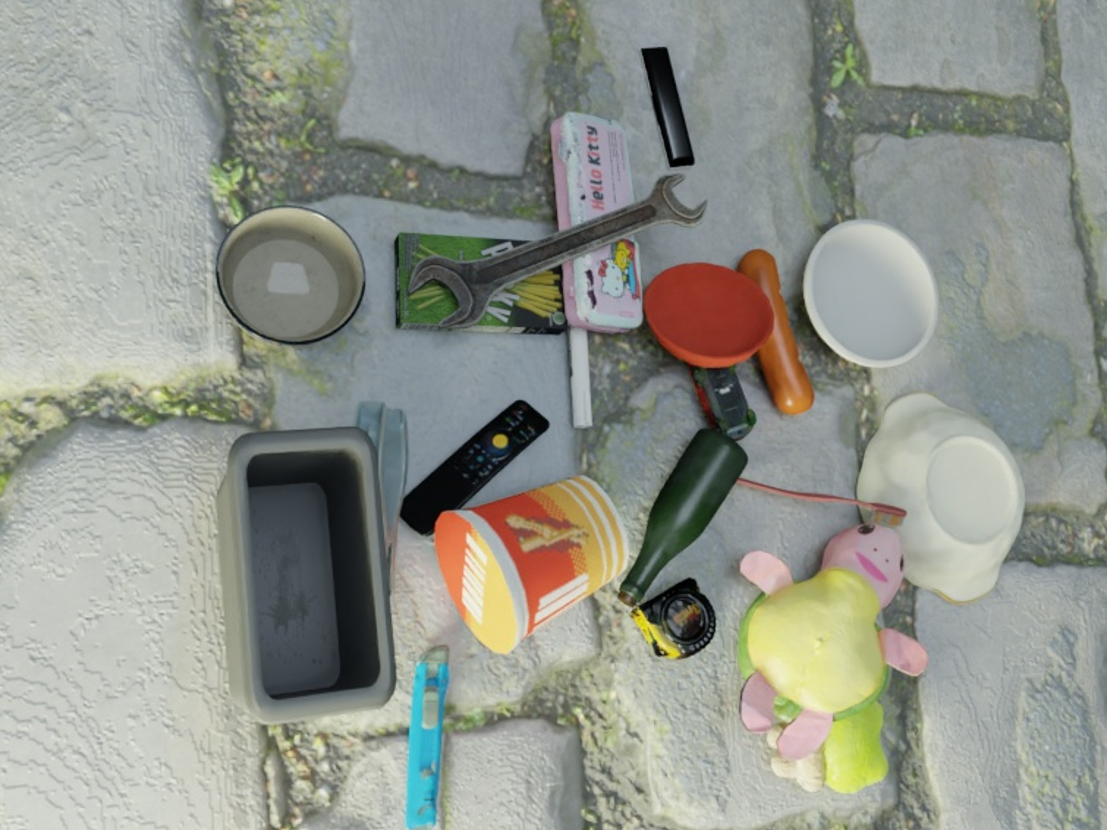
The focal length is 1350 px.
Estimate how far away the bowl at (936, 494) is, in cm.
132.5
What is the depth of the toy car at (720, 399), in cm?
125.4
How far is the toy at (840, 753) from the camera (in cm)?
123.0
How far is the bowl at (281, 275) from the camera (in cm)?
110.6
